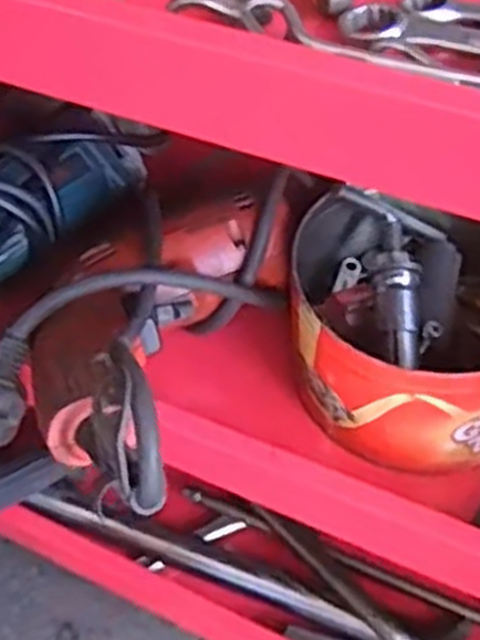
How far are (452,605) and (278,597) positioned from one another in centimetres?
12.8

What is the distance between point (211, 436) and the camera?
18.07 inches

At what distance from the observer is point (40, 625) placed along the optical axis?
0.73m

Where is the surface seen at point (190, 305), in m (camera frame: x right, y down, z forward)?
(-0.026, -0.009, 0.482)

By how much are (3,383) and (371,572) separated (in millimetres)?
346

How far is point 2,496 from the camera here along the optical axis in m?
0.65

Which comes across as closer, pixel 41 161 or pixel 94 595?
pixel 41 161

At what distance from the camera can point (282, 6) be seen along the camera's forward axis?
12.21 inches

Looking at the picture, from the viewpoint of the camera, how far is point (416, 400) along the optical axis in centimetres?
43.0

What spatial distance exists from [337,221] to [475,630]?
31.9 centimetres

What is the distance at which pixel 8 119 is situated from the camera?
1.913ft

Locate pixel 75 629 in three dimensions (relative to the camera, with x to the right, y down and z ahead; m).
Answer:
(-0.123, 0.233, 0.728)

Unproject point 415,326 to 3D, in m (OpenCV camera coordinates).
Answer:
(0.095, 0.003, 0.476)

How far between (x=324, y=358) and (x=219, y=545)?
28.8 centimetres

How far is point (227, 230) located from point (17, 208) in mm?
114

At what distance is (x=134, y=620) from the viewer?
0.73m

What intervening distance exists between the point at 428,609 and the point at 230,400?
0.23 meters

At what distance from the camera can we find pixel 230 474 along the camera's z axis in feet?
1.51

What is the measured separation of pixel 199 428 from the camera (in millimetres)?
460
